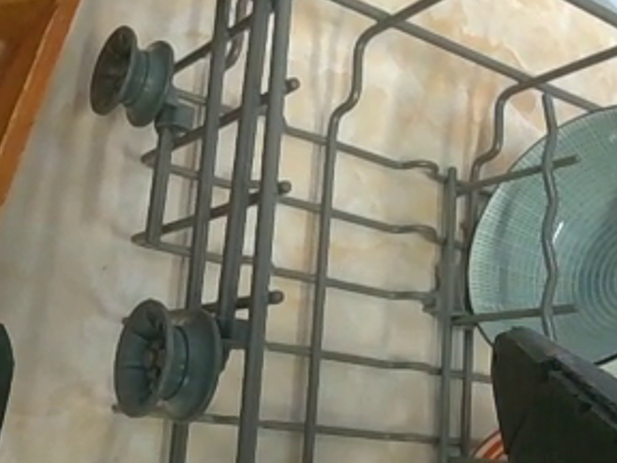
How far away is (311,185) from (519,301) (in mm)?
102

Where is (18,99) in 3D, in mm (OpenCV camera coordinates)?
(-81, -36, 227)

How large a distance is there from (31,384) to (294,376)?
10.4 cm

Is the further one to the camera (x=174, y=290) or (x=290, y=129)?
(x=290, y=129)

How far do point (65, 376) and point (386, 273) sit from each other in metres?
0.15

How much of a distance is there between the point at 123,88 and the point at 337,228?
124mm

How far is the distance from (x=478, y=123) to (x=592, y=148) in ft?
0.21

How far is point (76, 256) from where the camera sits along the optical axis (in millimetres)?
279

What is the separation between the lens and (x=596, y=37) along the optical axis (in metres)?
0.48

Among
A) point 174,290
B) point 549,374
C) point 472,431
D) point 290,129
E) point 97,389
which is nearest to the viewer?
point 549,374

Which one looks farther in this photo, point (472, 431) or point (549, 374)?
point (472, 431)

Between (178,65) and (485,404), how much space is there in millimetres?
208

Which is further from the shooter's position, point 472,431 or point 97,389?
point 472,431

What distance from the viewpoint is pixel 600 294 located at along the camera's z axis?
350 millimetres

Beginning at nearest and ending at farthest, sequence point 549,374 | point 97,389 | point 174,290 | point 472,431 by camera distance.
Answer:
point 549,374 < point 97,389 < point 174,290 < point 472,431

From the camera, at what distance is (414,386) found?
1.181 ft

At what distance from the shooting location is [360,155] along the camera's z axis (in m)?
0.36

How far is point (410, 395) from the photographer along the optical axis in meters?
0.36

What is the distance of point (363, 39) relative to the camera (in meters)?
0.37

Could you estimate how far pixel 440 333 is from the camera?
1.225ft

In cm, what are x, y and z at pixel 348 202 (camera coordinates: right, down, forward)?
(1.6, -1.2, 35.5)

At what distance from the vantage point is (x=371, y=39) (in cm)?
37.0

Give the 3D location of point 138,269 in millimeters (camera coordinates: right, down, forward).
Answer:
(-60, 13, 292)
